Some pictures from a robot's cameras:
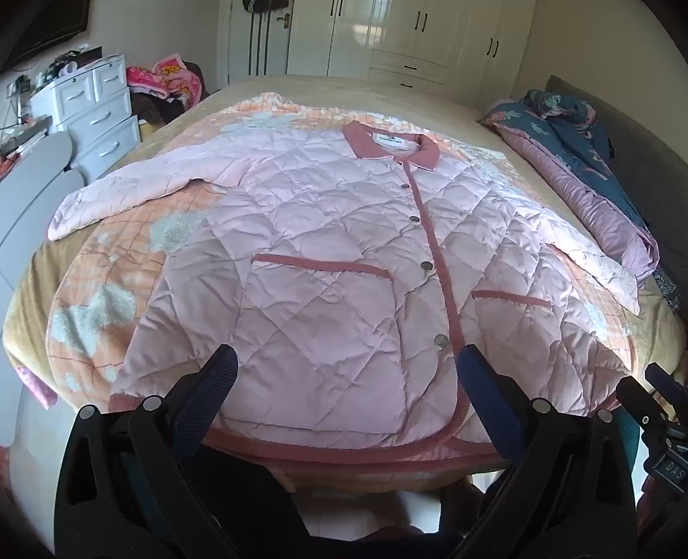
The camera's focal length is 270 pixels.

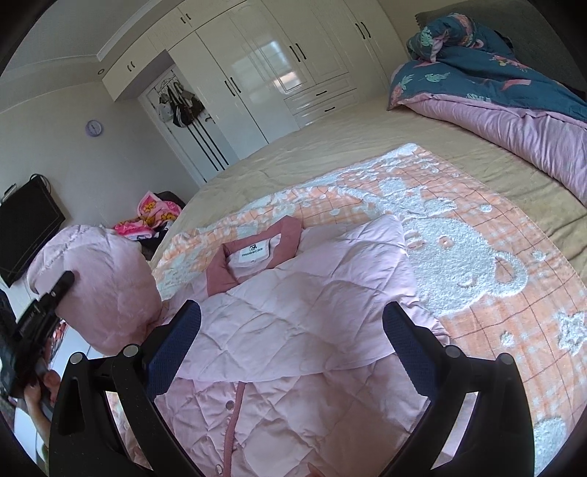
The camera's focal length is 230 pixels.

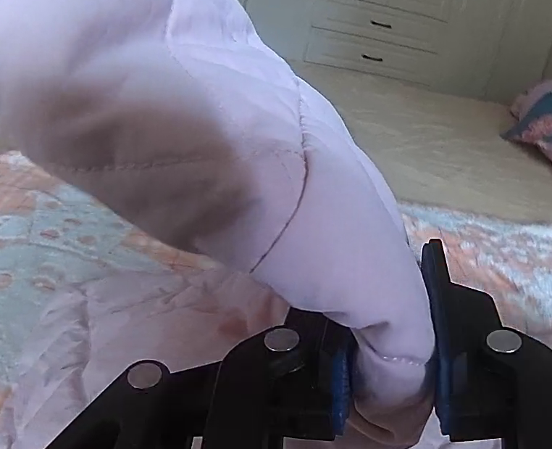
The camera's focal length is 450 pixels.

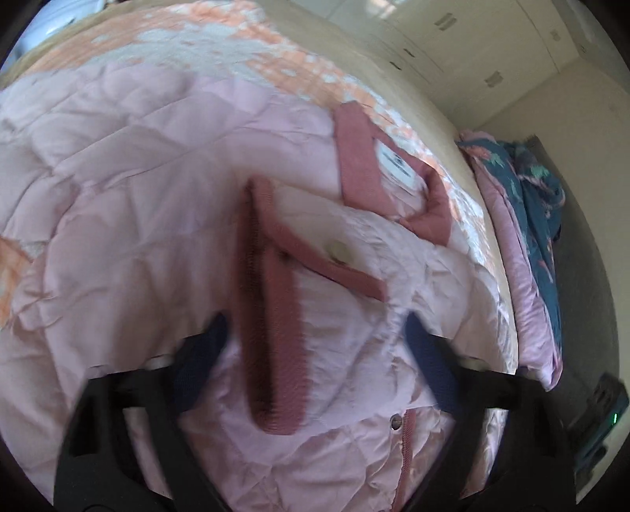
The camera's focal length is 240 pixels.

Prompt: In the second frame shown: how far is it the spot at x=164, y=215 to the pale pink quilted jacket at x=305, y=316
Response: About 220.7 centimetres.

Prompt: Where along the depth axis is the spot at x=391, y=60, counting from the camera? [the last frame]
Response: About 171.7 centimetres.

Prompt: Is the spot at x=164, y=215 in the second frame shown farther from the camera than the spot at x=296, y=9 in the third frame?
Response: No.

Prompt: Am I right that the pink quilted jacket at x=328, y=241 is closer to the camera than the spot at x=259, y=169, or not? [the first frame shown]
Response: Yes.

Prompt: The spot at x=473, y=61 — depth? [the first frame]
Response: About 181.8 centimetres.

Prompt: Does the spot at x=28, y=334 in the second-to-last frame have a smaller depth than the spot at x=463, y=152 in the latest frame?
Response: Yes.

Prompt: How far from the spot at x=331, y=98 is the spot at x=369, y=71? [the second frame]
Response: About 57.2 centimetres.

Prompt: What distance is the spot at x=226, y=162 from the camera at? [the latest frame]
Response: About 15.9 centimetres.

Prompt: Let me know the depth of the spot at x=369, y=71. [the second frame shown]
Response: About 186.3 centimetres.

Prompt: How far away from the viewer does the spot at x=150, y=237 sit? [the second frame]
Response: About 159.8 centimetres.

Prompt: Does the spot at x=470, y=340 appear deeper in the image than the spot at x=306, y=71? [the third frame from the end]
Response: No.

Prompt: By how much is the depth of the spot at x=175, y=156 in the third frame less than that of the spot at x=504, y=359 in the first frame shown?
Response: 16.8 centimetres.

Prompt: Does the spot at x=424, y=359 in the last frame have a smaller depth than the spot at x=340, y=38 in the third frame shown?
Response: Yes.

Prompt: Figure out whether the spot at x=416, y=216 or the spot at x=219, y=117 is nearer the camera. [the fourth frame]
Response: The spot at x=219, y=117.

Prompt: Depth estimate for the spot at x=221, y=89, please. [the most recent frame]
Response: About 17.9 centimetres.

